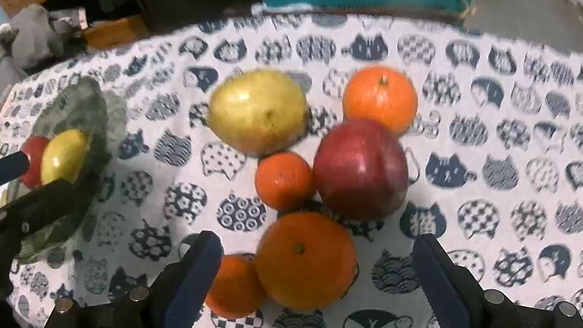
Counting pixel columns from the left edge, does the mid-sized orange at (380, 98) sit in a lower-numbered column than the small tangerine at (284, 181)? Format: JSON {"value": "no"}
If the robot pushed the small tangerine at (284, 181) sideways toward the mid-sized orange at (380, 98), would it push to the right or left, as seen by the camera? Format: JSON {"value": "right"}
